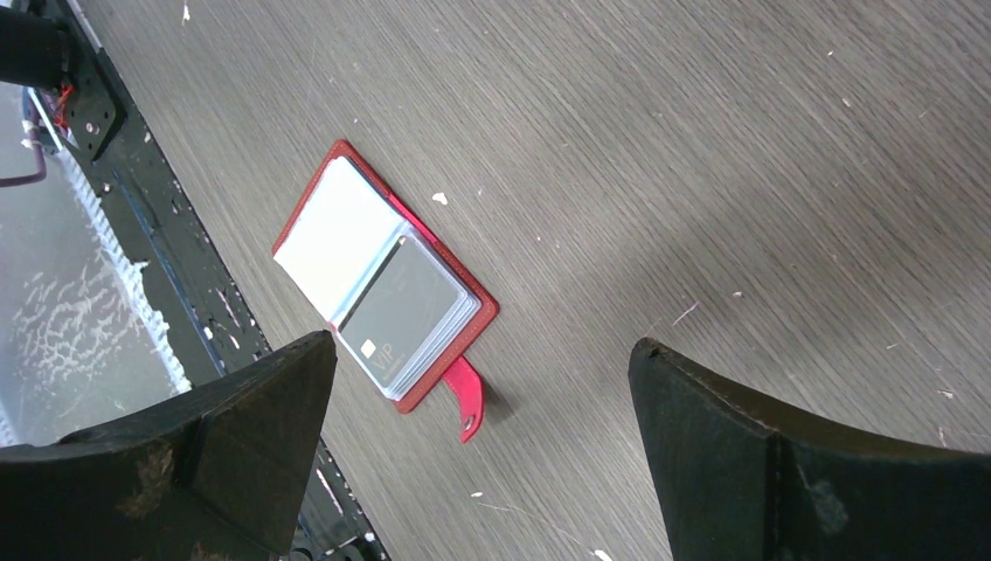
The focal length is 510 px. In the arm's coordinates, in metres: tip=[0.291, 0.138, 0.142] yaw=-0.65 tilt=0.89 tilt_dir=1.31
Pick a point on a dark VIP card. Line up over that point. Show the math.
Dark VIP card: at (407, 298)
Going straight down, the gripper lands at: (590, 304)
Gap right in the image: about -0.111 m
Gap up in the image: about 0.000 m
Image right, in the arm's axes = (cos(yaw), sin(yaw)) = (cos(-0.65), sin(-0.65)) = (0.796, -0.605)
Image up, in the arm's axes = (-sin(yaw), cos(yaw)) = (0.605, 0.796)
Move = gap right * image right + gap up * image up = -0.111 * (0.796, -0.605) + 0.000 * (0.605, 0.796) = (-0.088, 0.067) m
Target = tip + move = (0.291, 0.138) + (-0.088, 0.067) = (0.203, 0.205) m
Distance to move = sqrt((-0.088)^2 + 0.067^2) = 0.111 m
Already lined up (within 0.02 m)? 0.111 >= 0.02, so no
